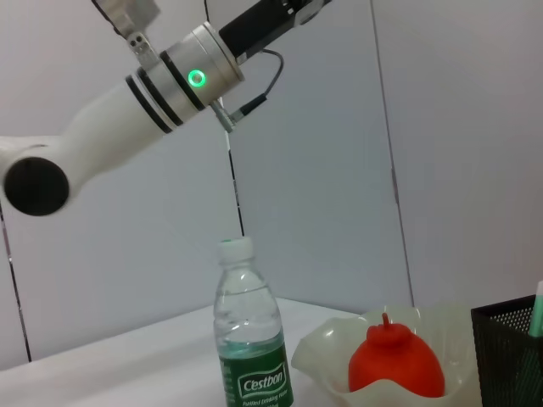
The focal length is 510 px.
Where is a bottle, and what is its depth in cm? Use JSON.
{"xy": [249, 339], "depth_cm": 42.8}
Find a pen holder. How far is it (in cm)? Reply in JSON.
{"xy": [510, 348], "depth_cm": 33.1}
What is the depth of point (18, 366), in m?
0.802
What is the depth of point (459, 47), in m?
0.566
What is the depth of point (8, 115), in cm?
80.0
